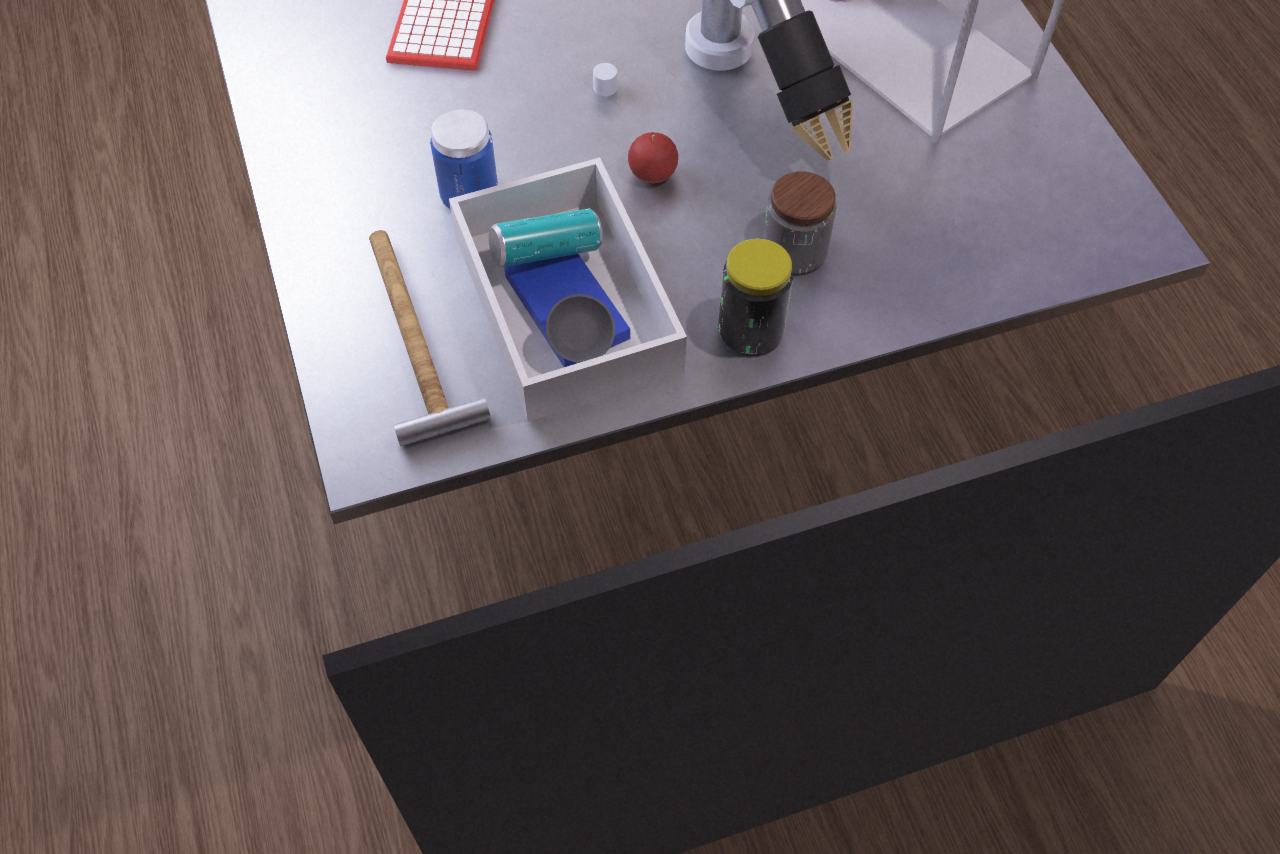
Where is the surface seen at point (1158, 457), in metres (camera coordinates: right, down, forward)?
(0.509, 0.030, 1.291)

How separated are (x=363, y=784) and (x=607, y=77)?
3.739 feet

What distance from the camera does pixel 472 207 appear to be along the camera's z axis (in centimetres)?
165.7

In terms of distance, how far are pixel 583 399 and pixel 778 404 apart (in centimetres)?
93.5

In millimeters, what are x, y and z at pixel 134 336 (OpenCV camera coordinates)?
(-966, -173, 2514)

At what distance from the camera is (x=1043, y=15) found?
2999 millimetres

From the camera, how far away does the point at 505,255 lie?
1.592 m

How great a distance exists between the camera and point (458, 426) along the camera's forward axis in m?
1.538

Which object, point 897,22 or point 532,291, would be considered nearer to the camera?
point 532,291

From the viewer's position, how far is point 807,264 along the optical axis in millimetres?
1657

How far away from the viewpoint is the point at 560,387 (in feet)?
4.999

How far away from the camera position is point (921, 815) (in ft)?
6.698

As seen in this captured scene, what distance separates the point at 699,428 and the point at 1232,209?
1.225m

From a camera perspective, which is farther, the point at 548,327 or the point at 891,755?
the point at 891,755

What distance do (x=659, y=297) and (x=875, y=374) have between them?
39.57 inches

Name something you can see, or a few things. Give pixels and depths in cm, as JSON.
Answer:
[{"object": "cap", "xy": [605, 79], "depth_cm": 181.5}]

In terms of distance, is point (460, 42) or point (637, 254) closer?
point (637, 254)

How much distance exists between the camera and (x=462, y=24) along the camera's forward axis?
1.892m
